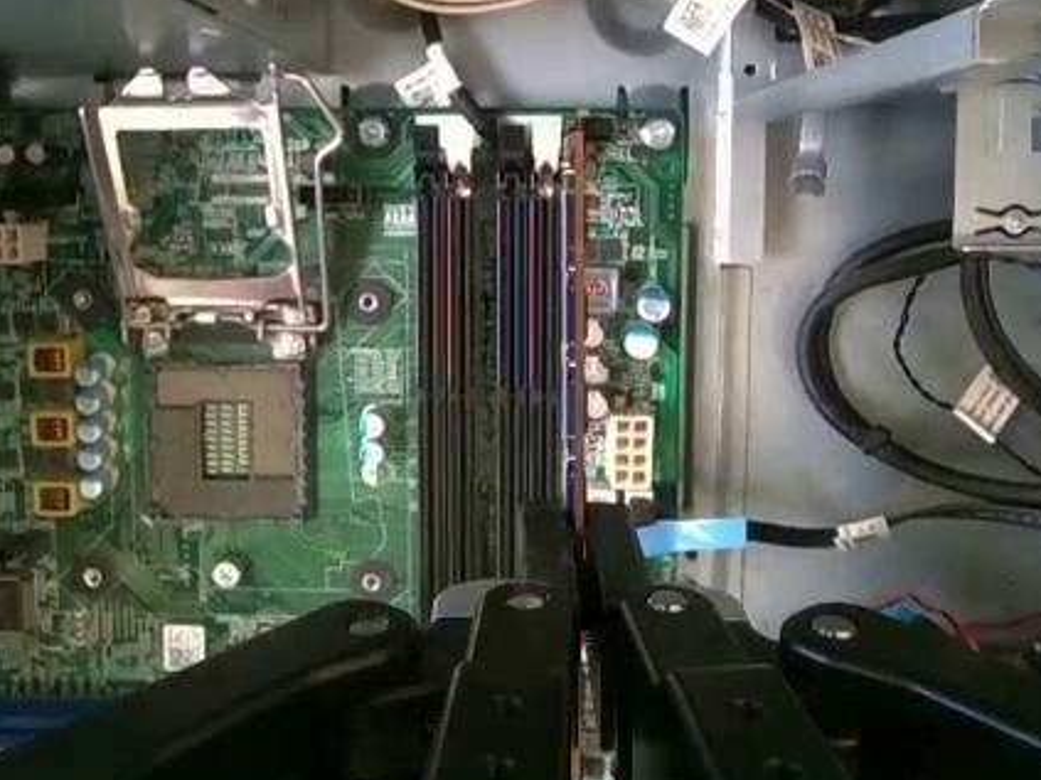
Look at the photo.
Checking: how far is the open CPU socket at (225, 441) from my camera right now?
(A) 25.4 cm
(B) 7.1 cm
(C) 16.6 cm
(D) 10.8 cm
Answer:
(A) 25.4 cm
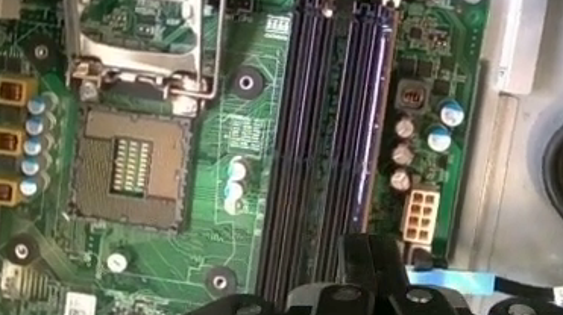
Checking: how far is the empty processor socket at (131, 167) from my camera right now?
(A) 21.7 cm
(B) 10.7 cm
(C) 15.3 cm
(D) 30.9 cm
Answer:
(A) 21.7 cm
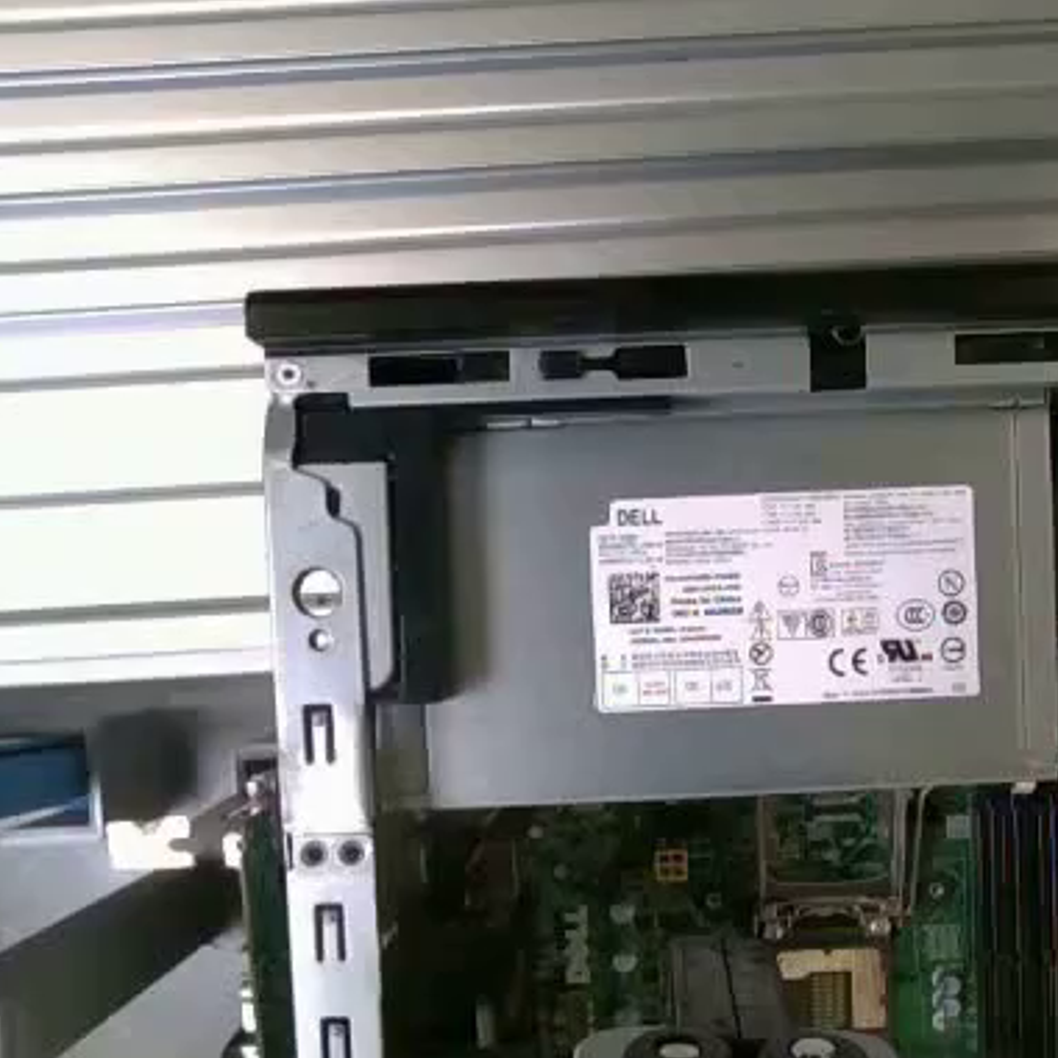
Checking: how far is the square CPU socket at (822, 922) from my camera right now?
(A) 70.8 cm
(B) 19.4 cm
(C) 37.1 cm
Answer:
(C) 37.1 cm
